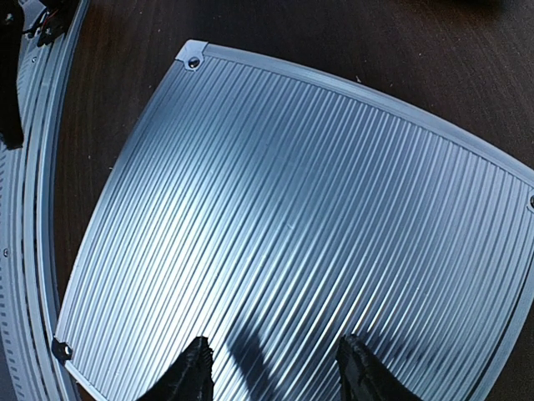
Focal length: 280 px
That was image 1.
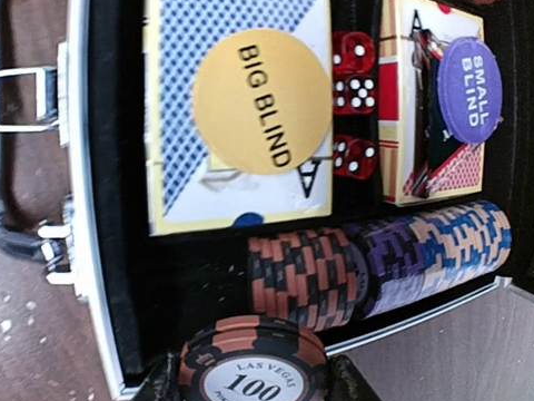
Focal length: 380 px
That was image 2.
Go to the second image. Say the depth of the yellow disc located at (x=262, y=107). roughly 11.4 cm
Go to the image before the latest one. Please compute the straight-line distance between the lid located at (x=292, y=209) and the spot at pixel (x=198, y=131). roughly 5.5 cm
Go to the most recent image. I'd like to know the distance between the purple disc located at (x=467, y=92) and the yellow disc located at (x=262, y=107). roughly 9.1 cm
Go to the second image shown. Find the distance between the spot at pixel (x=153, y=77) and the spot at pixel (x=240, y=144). roughly 3.3 cm
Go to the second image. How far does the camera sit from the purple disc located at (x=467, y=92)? roughly 13.9 cm
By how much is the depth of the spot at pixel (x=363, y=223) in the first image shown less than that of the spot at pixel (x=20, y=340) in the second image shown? 2.3 cm
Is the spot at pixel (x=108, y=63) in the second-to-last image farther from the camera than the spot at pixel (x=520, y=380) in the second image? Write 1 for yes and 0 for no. 0
